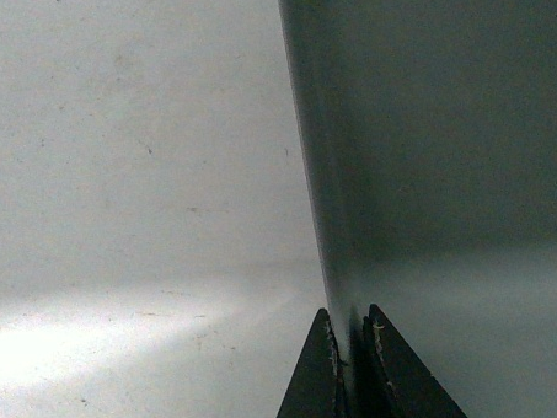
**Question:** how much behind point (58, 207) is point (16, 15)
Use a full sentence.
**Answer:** Relative to point (58, 207), point (16, 15) is further back by 3.8 cm.

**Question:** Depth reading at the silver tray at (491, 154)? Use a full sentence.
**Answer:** In this image, the depth of the silver tray at (491, 154) is roughly 13.2 cm.

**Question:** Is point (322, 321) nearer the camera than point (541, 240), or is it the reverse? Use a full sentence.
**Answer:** Between point (322, 321) and point (541, 240), the one closer to the camera is point (322, 321).

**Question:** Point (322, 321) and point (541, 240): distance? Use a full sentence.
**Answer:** The direct distance between point (322, 321) and point (541, 240) works out to 6.4 cm.

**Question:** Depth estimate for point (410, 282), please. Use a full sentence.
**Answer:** From the viewpoint of this photo, point (410, 282) is 11.4 cm away.

